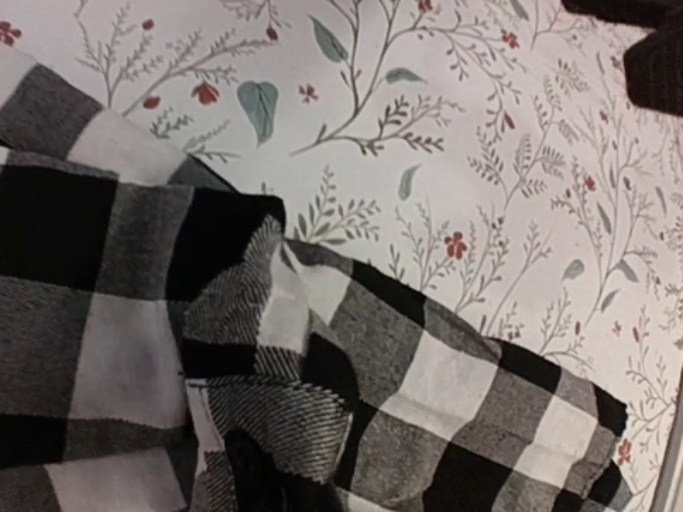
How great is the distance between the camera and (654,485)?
0.875 feet

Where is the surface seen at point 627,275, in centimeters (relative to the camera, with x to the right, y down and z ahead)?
(20.0, 1.4, 29.7)

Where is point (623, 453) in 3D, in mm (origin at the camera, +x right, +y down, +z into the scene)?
(183, 125, 257)

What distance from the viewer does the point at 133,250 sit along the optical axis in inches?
5.62

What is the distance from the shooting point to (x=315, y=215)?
20.4 cm

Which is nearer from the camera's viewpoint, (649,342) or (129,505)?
(129,505)

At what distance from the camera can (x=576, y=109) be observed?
12.69 inches

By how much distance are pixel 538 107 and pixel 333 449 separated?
0.288 meters

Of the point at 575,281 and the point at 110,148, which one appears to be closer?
the point at 110,148

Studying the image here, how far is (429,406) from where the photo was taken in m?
0.183

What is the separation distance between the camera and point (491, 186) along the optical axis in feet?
0.840

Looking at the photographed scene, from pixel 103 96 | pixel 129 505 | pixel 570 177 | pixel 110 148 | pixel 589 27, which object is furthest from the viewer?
pixel 589 27

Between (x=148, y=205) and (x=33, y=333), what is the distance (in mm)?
56

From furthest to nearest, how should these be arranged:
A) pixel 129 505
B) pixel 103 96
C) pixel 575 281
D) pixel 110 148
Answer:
pixel 575 281 > pixel 103 96 > pixel 110 148 > pixel 129 505

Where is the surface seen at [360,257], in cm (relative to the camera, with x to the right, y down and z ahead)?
(0.8, 0.1, 20.9)

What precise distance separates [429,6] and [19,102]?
246 mm

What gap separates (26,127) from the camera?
0.141 meters

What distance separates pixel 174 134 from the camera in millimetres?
186

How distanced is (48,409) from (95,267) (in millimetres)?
46

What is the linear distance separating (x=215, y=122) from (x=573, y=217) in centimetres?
22.3

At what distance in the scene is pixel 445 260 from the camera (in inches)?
8.98

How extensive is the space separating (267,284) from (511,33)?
0.306 metres

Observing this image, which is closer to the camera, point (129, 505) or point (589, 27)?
point (129, 505)
